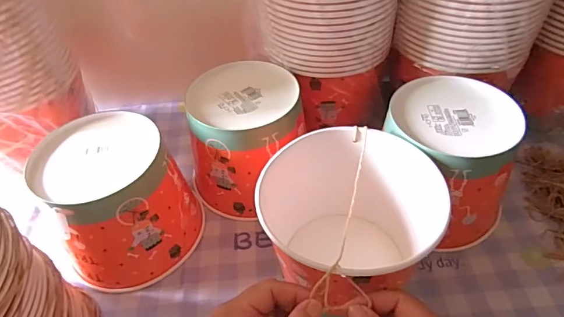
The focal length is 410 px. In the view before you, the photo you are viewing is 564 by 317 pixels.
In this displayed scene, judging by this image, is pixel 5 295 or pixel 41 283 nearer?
pixel 5 295

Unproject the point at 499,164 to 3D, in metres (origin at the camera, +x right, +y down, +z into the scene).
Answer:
(0.208, 0.006, 0.387)

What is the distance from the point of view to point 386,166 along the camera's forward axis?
1.409 ft

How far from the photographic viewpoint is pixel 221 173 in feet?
1.528

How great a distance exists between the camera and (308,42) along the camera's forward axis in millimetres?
454

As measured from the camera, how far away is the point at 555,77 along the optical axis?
1.658 feet

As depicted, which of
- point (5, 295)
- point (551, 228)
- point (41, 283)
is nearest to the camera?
point (5, 295)

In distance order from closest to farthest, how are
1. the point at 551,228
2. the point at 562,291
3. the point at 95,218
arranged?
the point at 95,218
the point at 562,291
the point at 551,228

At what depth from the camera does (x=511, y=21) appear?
1.379 feet

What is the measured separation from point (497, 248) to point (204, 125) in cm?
35.5

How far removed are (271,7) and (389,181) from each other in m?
0.228

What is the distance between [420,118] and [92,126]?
35.3cm

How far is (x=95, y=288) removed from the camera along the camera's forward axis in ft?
1.473

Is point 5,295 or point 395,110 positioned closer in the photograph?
point 5,295

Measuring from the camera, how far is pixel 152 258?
43.2 centimetres

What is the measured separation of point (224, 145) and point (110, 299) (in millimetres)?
208

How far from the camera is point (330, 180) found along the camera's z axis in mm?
429

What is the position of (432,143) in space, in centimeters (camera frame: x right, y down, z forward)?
(14.9, -1.5, 40.4)

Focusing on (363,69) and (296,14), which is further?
(363,69)

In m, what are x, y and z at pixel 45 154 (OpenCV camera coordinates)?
(-0.242, -0.004, 0.416)

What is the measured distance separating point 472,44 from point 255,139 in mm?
254

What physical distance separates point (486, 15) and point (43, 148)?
47.5 centimetres

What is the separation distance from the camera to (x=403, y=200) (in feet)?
1.407
